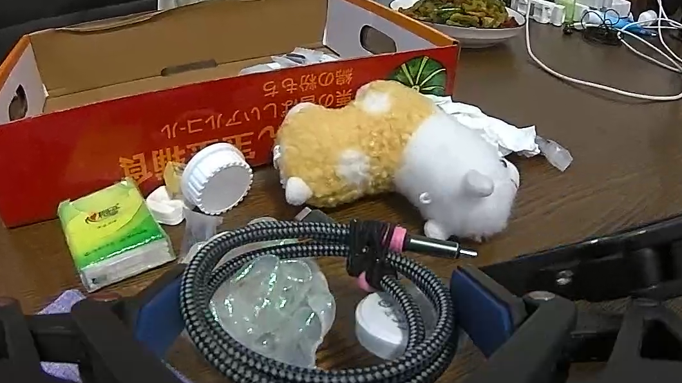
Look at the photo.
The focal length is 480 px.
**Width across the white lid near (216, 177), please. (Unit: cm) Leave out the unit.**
4.1

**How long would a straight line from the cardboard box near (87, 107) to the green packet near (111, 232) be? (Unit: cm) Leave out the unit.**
7.1

